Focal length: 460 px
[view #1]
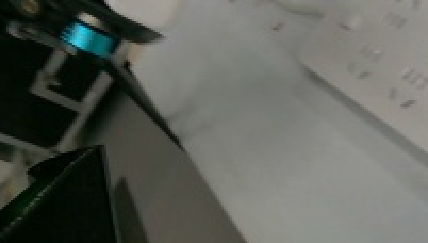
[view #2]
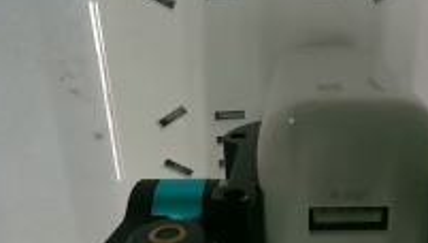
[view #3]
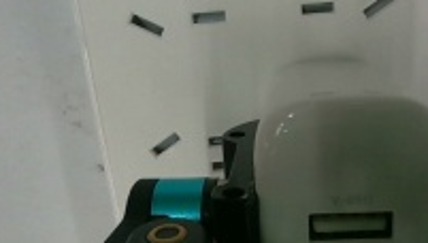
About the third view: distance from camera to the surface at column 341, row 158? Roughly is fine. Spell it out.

Seventy-seven millimetres

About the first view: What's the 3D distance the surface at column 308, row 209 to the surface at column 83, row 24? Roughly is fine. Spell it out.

One hundred ninety-four millimetres

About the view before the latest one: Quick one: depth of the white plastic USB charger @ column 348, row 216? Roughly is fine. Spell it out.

Eighty-two millimetres

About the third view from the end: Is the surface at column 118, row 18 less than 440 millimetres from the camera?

Yes

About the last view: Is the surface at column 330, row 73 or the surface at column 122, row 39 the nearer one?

The surface at column 330, row 73

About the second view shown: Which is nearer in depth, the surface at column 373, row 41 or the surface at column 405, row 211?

The surface at column 405, row 211

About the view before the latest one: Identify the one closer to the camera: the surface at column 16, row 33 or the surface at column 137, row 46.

The surface at column 137, row 46

